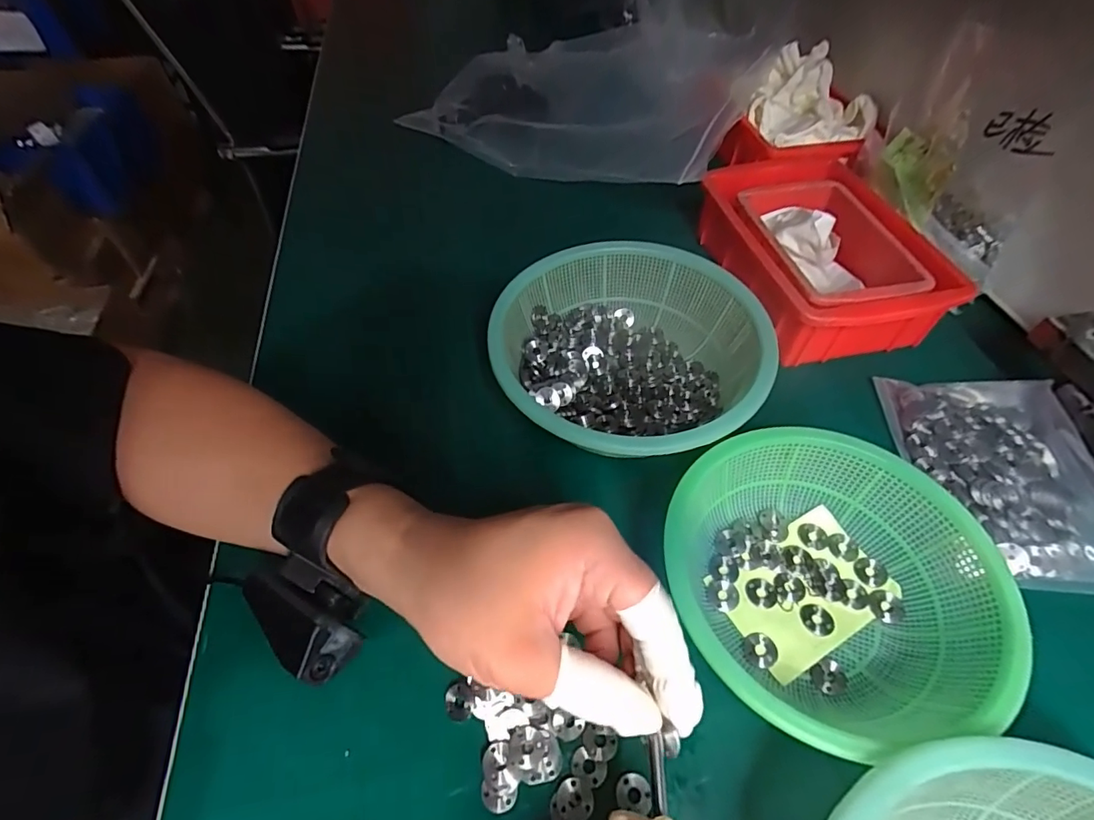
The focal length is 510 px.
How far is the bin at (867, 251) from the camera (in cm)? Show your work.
Edges: (702, 182), (976, 295)
Real span ≈ 25.5 cm
Span in the image = sqrt((976 - 702)^2 + (295 - 182)^2) = 296 px
Depth = focal length * real span / span in the image = 510 * 25.5 / 296 = 43.9 cm
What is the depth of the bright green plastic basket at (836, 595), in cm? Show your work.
Edges: (671, 595), (1021, 595)
Real span ≈ 18.7 cm
Span in the image = 1021 - 671 = 350 px
Depth = focal length * real span / span in the image = 510 * 18.7 / 350 = 27.2 cm
